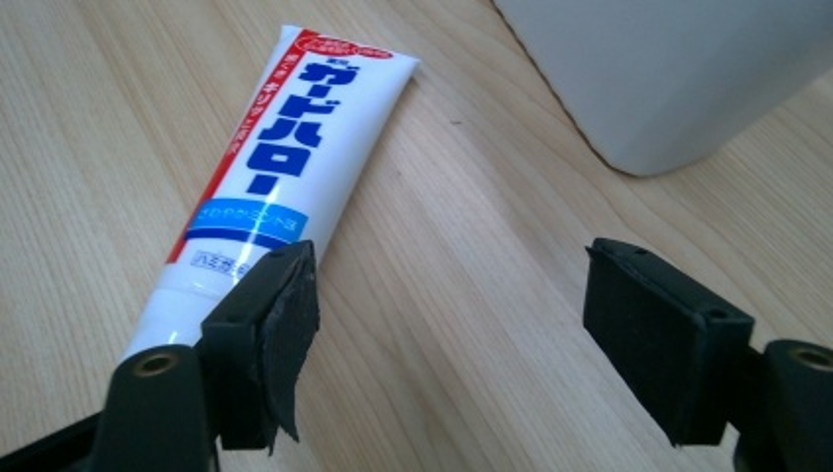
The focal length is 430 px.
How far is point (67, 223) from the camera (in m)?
0.154
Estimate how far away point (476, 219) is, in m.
0.169
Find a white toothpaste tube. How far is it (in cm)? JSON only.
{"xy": [334, 81], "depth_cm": 16.1}
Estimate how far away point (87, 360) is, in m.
0.137
